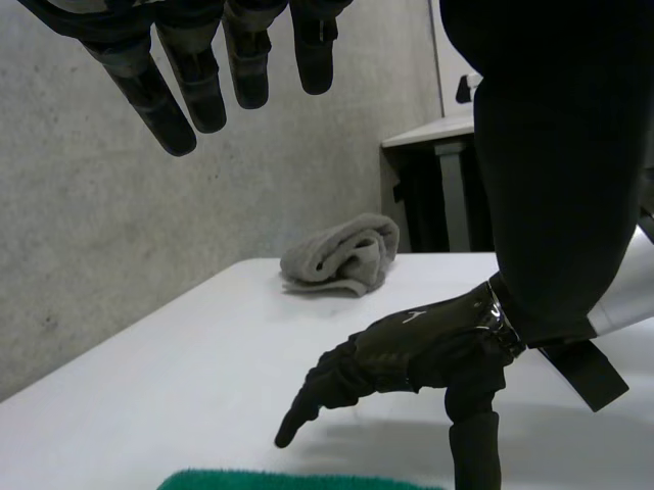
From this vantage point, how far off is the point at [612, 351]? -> approx. 0.386 meters
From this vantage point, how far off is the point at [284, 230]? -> approx. 1.055 meters
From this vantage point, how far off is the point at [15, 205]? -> approx. 0.563 meters
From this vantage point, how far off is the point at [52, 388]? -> approx. 0.546 meters
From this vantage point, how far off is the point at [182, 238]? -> approx. 0.793 meters
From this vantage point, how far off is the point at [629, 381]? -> approx. 0.347 meters
